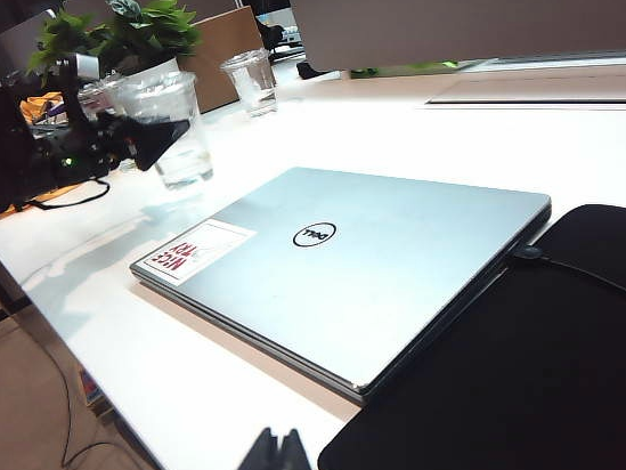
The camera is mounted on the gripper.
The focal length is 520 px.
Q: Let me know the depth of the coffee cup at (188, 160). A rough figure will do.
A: 65 centimetres.
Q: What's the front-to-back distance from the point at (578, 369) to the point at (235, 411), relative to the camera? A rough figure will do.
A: 6 centimetres.
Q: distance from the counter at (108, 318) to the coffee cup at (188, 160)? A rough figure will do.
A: 24 centimetres.
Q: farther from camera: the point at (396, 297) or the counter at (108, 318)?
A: The counter at (108, 318).
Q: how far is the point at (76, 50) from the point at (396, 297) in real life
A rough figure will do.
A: 89 centimetres.
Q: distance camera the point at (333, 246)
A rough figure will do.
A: 43 centimetres.
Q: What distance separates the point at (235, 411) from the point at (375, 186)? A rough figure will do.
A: 26 centimetres.
